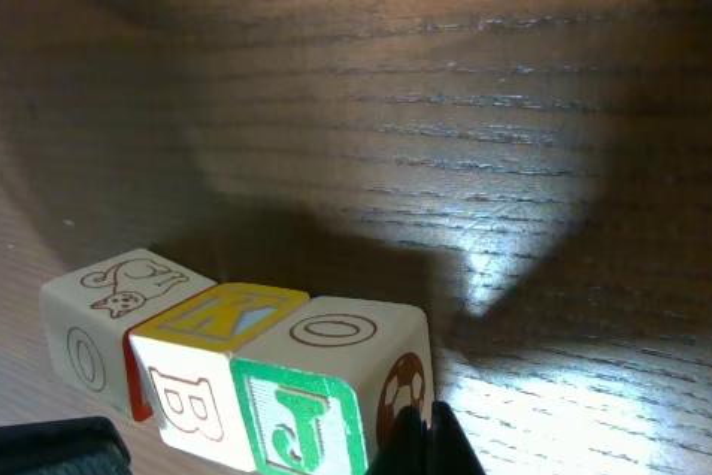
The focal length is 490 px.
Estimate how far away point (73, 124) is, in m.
0.134
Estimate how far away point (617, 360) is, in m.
0.091
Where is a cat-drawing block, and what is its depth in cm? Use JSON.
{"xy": [100, 299], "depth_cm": 11.5}
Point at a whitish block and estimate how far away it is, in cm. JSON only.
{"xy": [333, 371], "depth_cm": 8.4}
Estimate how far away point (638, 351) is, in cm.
8.8
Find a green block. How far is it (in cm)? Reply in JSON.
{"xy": [299, 404], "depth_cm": 8.8}
